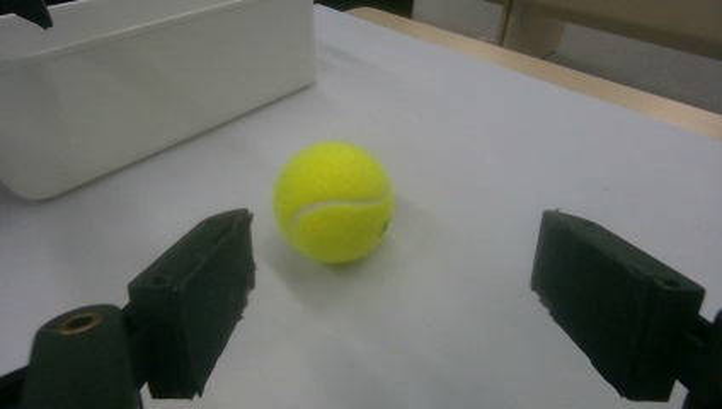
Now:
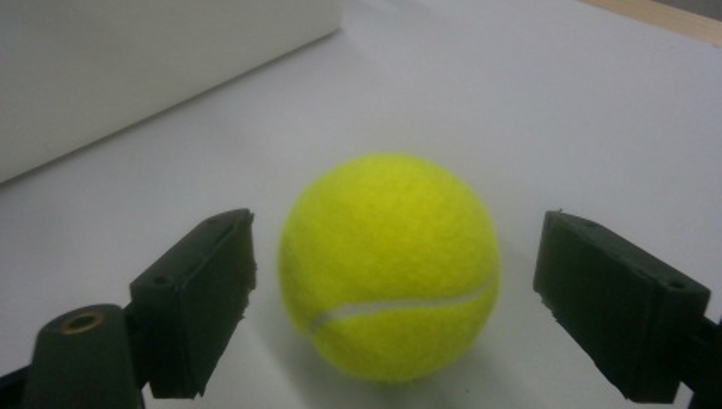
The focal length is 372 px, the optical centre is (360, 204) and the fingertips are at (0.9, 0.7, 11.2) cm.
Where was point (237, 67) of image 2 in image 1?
[242, 107]
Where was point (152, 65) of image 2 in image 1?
[186, 103]
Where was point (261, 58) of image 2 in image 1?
[259, 101]
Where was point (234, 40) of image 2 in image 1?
[241, 88]
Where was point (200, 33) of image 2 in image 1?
[218, 82]
